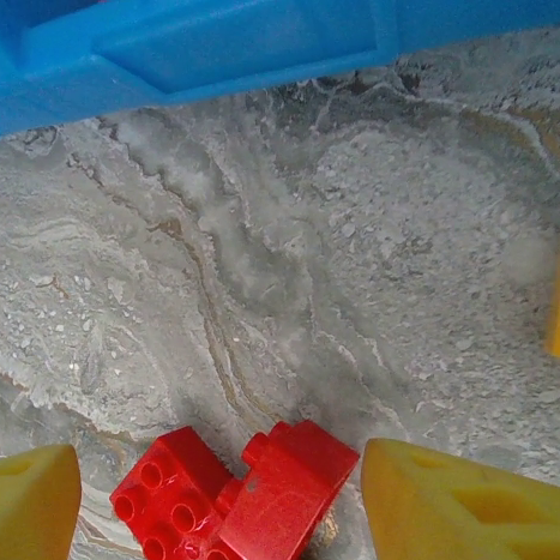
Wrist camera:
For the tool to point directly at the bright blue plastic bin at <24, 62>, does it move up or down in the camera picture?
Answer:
up
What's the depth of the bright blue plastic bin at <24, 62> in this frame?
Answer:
13.5 cm
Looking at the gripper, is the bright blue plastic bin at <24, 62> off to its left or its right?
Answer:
left
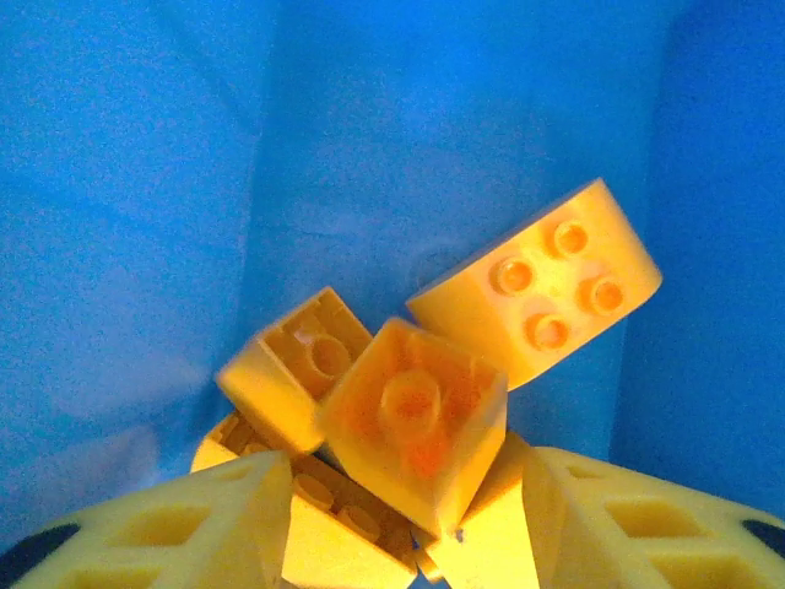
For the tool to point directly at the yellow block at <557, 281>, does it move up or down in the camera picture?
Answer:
up
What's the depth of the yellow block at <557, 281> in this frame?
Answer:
11.4 cm
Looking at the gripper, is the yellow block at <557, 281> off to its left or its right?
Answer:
right
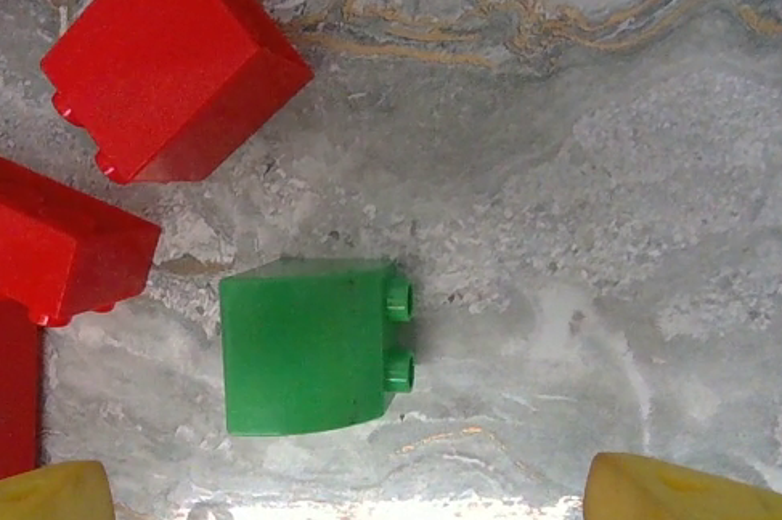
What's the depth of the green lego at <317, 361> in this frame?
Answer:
12.3 cm
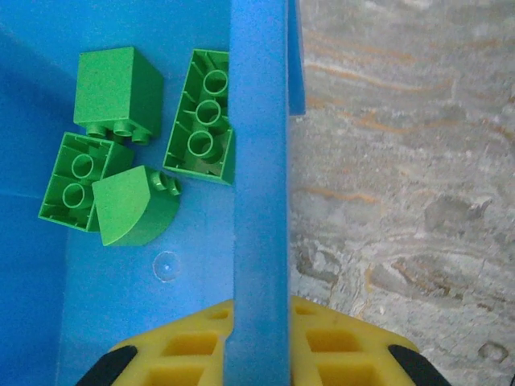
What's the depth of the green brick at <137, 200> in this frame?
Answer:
14.3 cm
